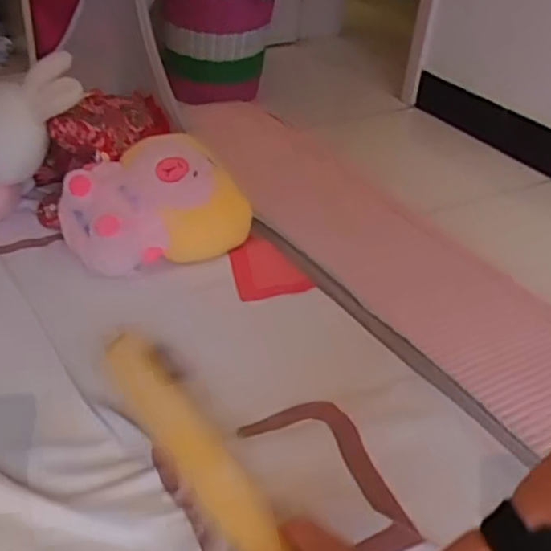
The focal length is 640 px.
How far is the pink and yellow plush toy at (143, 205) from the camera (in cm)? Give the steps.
Endpoints: (57, 206), (251, 206)
True size ≈ 23.3 cm
Apparent size = 251 - 57 = 194 px
Depth = focal length * true size / apparent size = 640 * 23.3 / 194 = 76.9 cm
